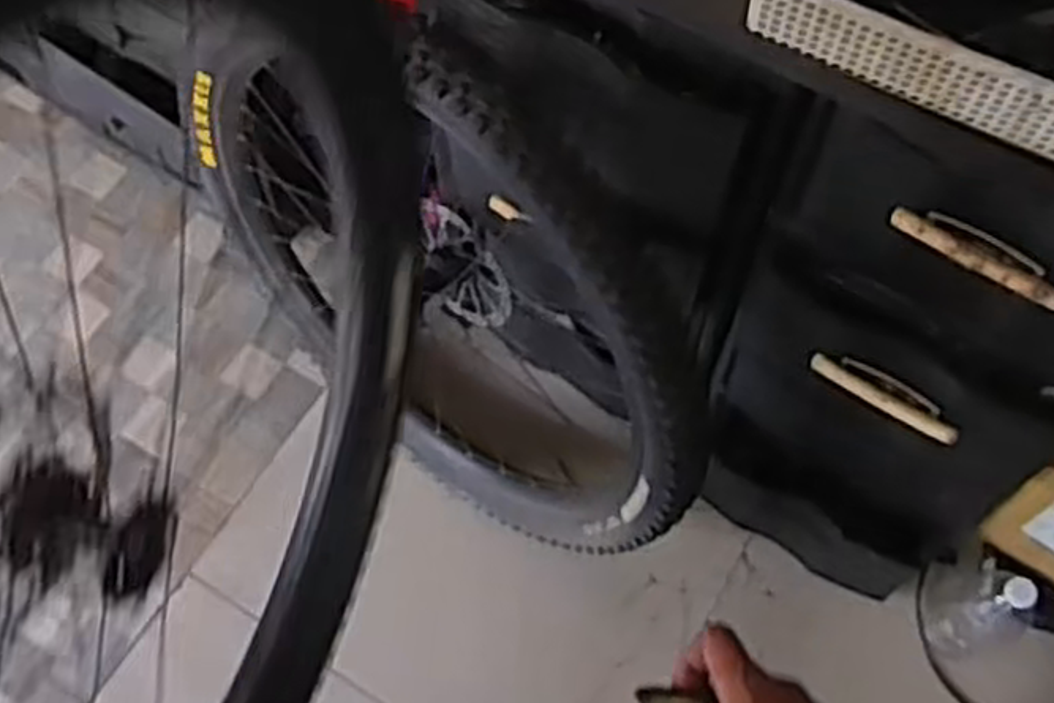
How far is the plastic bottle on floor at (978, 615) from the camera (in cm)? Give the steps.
Edges: (919, 611), (1035, 611)
True span ≈ 13.7 cm
Span in pixels = 1035 - 919 = 116 px
Focal length ≈ 1160 px
Depth = focal length × true span / span in pixels = 1160 × 13.7 / 116 = 137.0 cm
